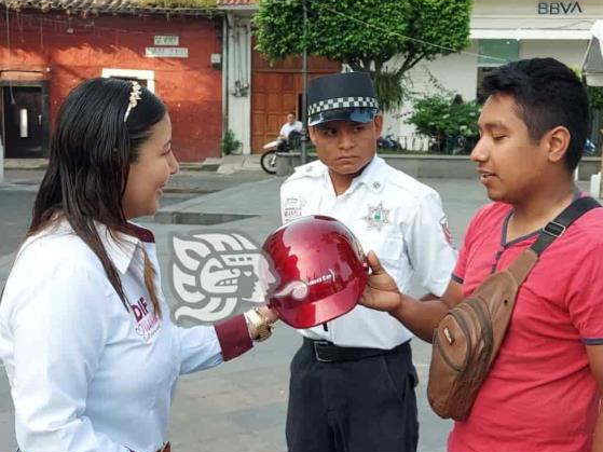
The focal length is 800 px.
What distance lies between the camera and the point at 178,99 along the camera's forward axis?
22353mm

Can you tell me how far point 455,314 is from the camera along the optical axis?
5.76 feet

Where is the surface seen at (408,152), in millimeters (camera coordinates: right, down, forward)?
(2310, -1587, 17313)

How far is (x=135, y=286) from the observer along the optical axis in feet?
5.54

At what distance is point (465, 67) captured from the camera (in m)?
22.4

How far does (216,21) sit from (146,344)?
21.3 meters

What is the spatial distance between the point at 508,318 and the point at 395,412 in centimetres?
87

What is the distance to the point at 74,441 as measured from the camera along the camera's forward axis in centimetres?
146

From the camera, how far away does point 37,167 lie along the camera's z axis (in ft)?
67.5

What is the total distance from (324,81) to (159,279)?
44.9 inches

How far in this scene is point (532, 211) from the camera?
1804mm

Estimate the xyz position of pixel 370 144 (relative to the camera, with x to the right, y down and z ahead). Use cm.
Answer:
(23, -27, 268)

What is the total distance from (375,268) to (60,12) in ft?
70.7

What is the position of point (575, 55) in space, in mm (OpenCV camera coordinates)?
(7642, -4753, 22290)

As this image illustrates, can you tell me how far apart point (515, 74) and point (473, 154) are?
201 millimetres

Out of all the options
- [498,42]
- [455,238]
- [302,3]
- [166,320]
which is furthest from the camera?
[498,42]

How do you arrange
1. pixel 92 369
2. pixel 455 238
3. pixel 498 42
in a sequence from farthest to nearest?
pixel 498 42 > pixel 455 238 > pixel 92 369

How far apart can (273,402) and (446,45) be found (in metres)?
14.4

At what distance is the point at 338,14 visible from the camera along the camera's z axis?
17397 millimetres

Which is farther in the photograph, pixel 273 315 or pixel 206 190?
pixel 206 190

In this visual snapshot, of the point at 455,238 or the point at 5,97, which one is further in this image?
the point at 5,97

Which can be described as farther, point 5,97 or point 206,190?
point 5,97

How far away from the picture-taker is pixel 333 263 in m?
1.76
